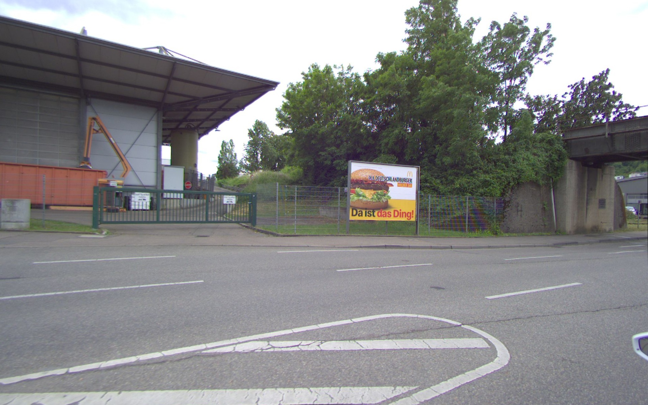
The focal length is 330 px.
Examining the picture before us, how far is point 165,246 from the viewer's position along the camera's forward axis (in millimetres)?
10383

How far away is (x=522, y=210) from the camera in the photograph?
766 inches

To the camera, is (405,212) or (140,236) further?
(405,212)

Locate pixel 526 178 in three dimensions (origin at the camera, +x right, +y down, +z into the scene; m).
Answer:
(11.82, -1.52, 19.64)

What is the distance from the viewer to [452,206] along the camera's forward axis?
766 inches

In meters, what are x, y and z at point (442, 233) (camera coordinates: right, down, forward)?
(5.96, 1.38, 17.11)

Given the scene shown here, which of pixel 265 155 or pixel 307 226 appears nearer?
pixel 307 226

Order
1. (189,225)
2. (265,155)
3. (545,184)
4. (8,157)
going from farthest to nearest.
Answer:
(265,155)
(8,157)
(545,184)
(189,225)

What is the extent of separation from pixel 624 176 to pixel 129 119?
8459 centimetres

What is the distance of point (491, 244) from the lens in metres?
14.6

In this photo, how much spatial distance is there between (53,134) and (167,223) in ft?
47.1

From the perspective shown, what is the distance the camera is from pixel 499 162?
19.4 m

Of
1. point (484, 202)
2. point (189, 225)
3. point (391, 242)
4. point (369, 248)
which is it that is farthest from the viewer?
point (484, 202)

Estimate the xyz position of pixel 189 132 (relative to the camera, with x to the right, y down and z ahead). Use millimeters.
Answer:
(-13222, -6729, 32082)

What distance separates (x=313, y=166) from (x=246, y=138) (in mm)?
43243

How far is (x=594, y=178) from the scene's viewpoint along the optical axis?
859 inches

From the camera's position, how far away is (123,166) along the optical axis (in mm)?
23871

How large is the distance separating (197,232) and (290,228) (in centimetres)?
401

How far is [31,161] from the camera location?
75.0 feet

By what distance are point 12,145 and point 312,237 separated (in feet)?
74.8

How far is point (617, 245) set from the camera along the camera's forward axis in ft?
48.3

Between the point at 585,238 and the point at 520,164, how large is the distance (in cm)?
495

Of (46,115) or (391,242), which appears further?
(46,115)
